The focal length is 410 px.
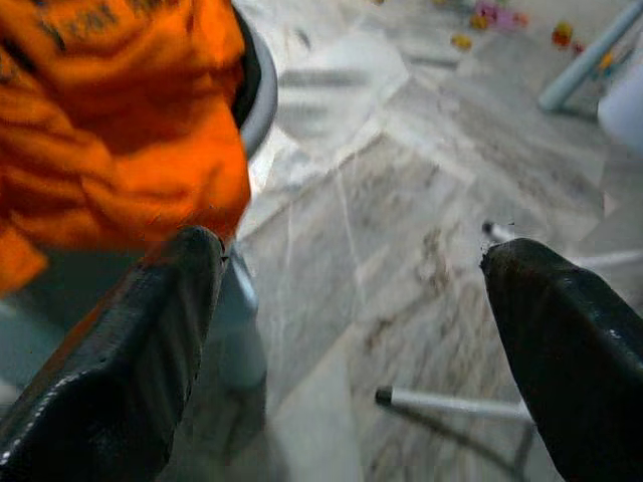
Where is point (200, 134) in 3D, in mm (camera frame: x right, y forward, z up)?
(-77, 256, 65)

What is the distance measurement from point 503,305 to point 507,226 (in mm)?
1082

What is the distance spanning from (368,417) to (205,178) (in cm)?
65.4

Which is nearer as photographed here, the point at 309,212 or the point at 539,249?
the point at 539,249

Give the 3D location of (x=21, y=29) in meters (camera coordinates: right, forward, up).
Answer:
(-0.154, 0.209, 0.107)

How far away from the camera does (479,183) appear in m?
1.148

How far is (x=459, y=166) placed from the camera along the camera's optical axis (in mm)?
1169

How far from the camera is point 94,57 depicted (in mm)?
221

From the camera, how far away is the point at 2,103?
0.197 meters

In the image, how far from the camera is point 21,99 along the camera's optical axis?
0.667 feet

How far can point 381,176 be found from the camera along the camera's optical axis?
108.9 cm

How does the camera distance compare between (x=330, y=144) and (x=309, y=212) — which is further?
(x=330, y=144)

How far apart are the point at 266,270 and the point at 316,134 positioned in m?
0.453

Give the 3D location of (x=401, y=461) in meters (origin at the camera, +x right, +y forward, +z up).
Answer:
(0.141, 0.718, -0.397)

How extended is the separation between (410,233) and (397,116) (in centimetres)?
42.9

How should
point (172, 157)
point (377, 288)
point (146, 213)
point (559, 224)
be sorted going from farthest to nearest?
point (559, 224) → point (377, 288) → point (172, 157) → point (146, 213)

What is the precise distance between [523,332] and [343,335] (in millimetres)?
764

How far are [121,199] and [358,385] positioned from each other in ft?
2.193

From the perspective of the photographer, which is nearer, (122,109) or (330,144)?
(122,109)

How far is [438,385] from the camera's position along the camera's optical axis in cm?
80.8

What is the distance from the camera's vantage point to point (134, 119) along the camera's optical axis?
0.791 feet

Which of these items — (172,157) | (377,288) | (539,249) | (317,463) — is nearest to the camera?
(539,249)

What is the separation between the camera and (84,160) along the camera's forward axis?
21.1cm
